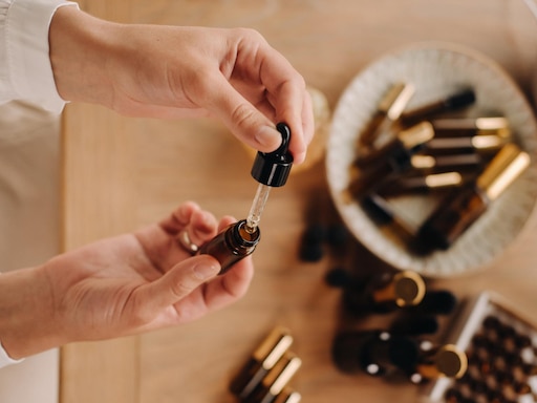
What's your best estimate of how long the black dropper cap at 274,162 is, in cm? 4.7 cm
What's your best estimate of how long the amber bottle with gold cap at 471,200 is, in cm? 14.8 cm
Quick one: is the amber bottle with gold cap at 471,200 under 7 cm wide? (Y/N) Y
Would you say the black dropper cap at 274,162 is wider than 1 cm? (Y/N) Y
